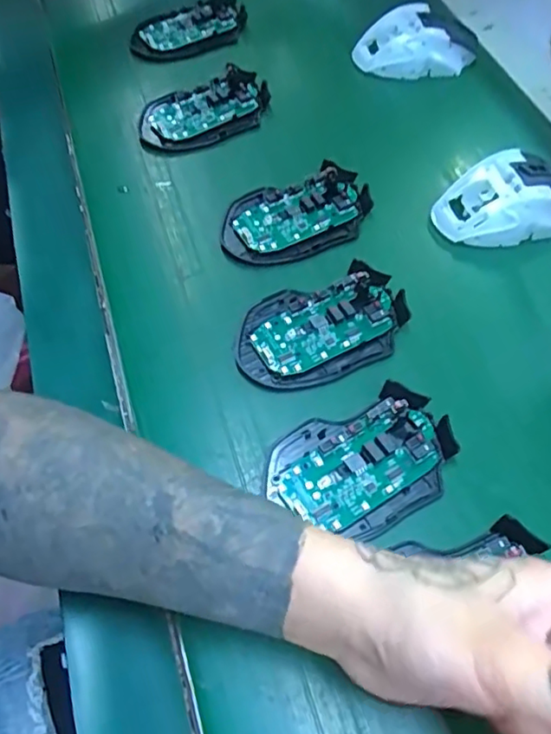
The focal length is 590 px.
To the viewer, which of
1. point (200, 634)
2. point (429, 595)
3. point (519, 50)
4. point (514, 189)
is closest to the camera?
point (429, 595)

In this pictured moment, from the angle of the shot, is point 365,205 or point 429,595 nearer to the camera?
point 429,595

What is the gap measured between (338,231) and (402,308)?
0.287 ft

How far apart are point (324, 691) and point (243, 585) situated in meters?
0.08

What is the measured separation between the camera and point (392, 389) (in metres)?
0.35

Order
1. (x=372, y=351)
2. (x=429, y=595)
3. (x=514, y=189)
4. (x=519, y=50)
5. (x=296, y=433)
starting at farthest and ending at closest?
(x=519, y=50) → (x=514, y=189) → (x=372, y=351) → (x=296, y=433) → (x=429, y=595)

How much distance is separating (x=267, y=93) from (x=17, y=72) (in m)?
0.39

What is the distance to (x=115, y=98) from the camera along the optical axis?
2.695 ft

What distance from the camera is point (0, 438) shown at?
0.26 metres

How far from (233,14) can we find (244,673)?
0.59m

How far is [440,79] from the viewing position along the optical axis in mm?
553

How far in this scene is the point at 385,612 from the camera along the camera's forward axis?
213 mm

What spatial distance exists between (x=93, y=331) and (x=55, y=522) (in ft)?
1.73

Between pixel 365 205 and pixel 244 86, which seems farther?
pixel 244 86

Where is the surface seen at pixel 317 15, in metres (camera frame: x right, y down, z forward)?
(0.044, -0.367, 0.619)

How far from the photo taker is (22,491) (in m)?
0.26

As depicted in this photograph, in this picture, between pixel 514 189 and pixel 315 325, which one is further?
pixel 514 189

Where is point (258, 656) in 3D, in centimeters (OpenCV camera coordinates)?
(-0.8, 14.1, 28.2)

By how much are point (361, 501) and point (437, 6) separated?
0.48 meters

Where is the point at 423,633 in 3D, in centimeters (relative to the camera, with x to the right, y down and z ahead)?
(5.1, 9.2, 20.2)

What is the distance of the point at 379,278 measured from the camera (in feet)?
1.32

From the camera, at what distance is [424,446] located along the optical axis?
336 mm

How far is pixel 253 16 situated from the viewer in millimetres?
606
